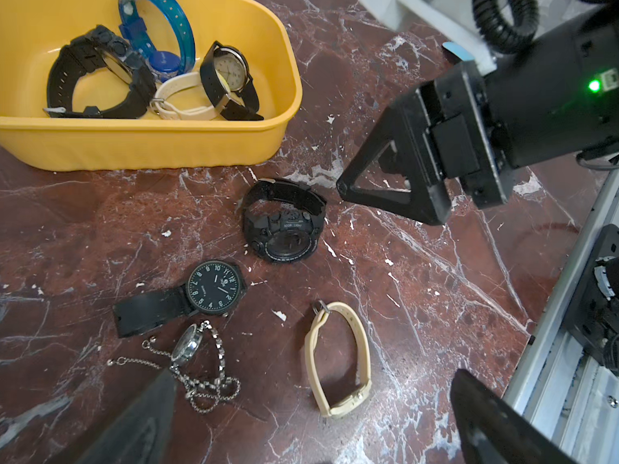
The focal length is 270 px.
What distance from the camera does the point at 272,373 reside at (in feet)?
0.68

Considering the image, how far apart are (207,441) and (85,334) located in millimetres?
106

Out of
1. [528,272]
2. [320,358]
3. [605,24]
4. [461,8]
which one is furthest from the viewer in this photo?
[528,272]

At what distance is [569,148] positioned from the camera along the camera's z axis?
0.417ft

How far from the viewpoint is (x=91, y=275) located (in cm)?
20.5

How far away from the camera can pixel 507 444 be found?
6.8 cm

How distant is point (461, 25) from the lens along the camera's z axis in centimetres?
13.3

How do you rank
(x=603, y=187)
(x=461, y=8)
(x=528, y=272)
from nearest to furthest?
1. (x=461, y=8)
2. (x=528, y=272)
3. (x=603, y=187)

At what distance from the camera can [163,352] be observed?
0.20 meters

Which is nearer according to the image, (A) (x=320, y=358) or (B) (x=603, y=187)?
(A) (x=320, y=358)

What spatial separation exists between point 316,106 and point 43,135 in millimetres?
254

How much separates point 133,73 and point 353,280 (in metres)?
0.26

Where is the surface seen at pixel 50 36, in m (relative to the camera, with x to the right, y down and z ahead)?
(-0.242, -0.171, 0.259)

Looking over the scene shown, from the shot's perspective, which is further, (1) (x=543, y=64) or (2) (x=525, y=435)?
(1) (x=543, y=64)

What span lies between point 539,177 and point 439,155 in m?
0.37

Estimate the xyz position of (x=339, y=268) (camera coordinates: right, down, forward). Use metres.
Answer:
(0.028, 0.032, 0.256)

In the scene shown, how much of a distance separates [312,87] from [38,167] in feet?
0.92

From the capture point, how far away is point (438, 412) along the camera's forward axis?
22.5 cm

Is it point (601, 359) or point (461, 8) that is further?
point (601, 359)

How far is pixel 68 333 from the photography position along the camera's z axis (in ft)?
0.62

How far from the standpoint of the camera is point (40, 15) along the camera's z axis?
9.66 inches

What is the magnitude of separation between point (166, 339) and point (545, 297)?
38.2 centimetres

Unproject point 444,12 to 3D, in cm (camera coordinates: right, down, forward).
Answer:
(7.0, -10.7, 14.0)
